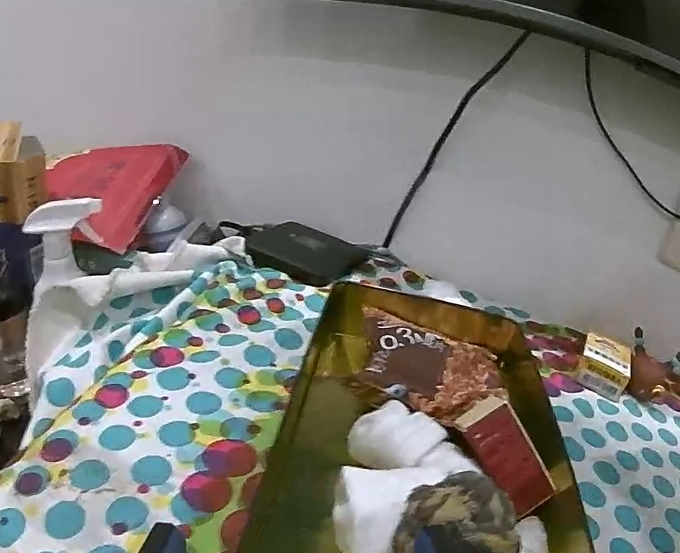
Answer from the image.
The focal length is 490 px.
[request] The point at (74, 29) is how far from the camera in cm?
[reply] About 61.2 centimetres.
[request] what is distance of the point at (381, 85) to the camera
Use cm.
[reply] About 51.8 centimetres.
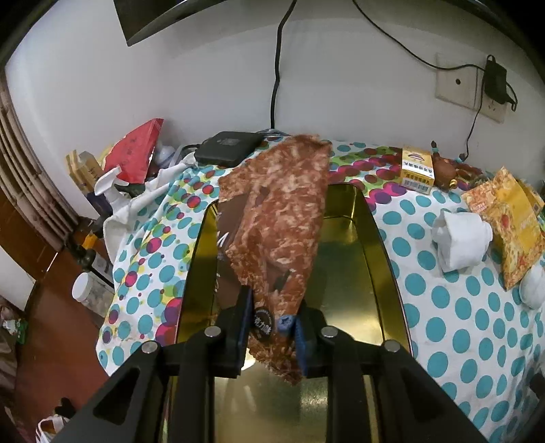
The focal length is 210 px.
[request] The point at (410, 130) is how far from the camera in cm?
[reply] About 27.8 centimetres.
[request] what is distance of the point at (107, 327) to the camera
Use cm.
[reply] About 19.2 centimetres.
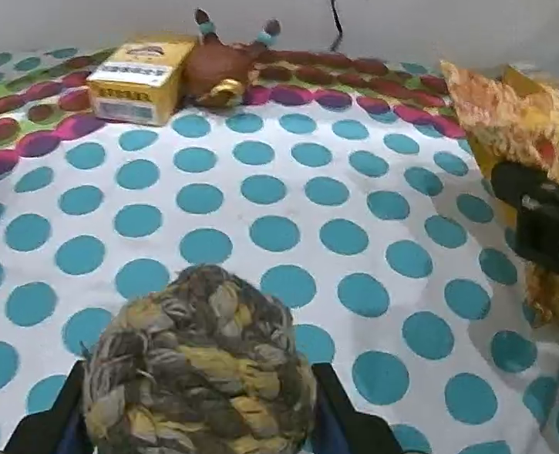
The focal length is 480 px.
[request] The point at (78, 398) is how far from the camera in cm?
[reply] About 9.0 centimetres.
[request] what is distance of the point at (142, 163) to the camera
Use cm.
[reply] About 25.9 centimetres.
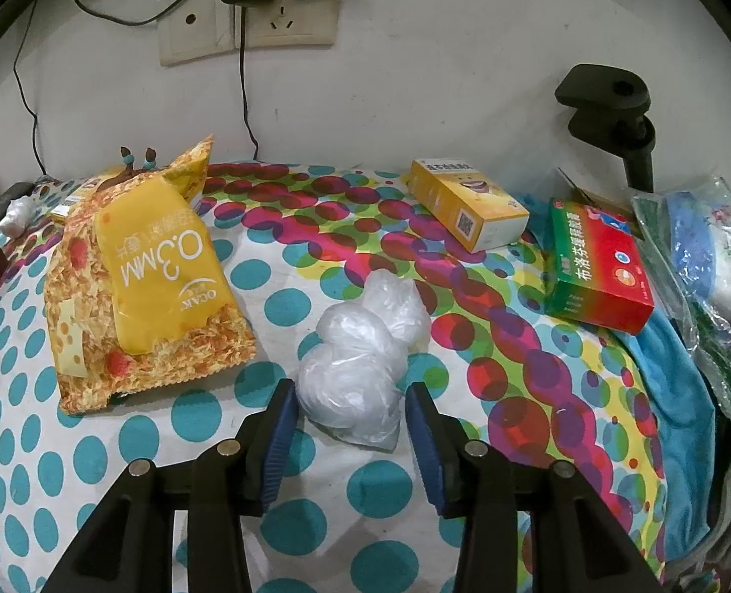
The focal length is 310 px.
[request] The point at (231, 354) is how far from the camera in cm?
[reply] About 11.1 centimetres.
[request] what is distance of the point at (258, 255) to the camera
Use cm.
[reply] About 18.0 centimetres.
